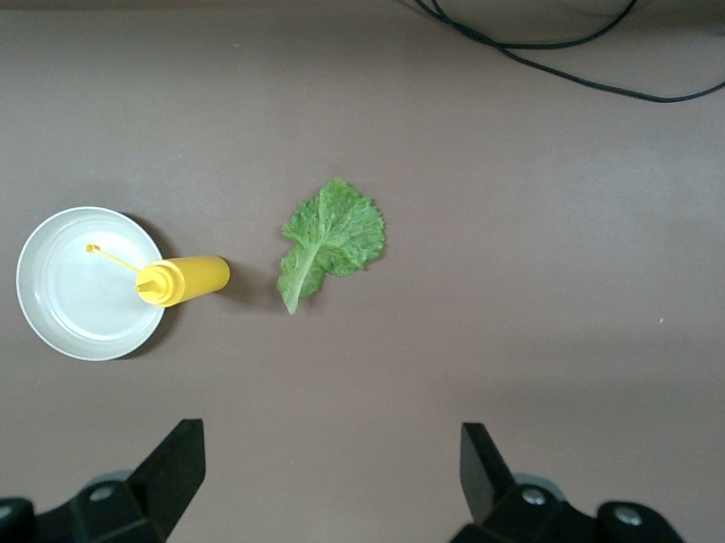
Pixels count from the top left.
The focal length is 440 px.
> in the image, relative to the ruffled green lettuce leaf, is the yellow squeeze bottle left or right? Format: JSON
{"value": "left"}
> what vertical direction in the picture gets the gripper closer to the yellow squeeze bottle, down or up? Format: JSON
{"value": "up"}
